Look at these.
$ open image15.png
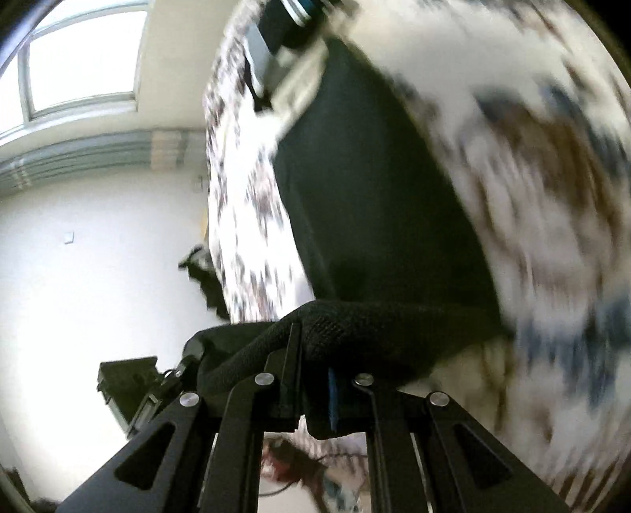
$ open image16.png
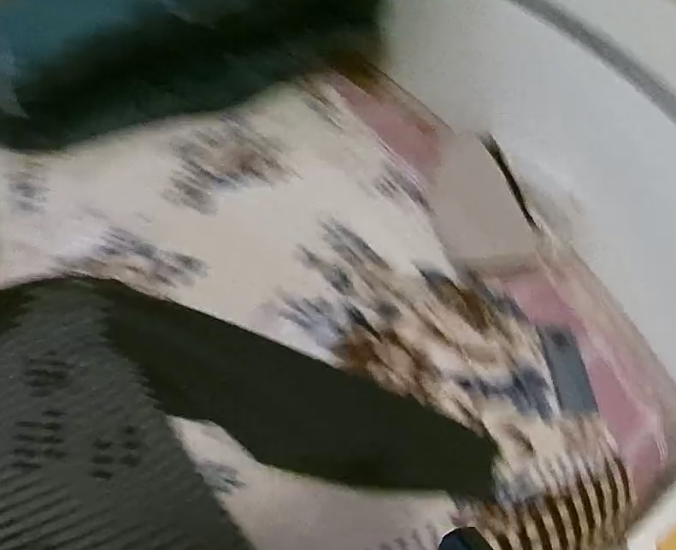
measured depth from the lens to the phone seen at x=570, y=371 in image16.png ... 2.3 feet.
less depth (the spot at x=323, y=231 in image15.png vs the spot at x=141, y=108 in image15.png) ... The spot at x=323, y=231 in image15.png.
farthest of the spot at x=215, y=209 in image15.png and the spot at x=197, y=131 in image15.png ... The spot at x=197, y=131 in image15.png.
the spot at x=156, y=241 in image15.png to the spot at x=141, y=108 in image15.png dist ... 3.4 feet.
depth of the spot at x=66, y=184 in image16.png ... 2.6 feet.
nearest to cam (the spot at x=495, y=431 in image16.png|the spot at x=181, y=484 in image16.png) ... The spot at x=181, y=484 in image16.png.
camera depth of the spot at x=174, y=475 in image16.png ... 1.7 feet.
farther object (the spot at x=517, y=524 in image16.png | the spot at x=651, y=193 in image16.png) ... The spot at x=651, y=193 in image16.png.
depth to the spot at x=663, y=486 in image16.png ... 2.1 feet.
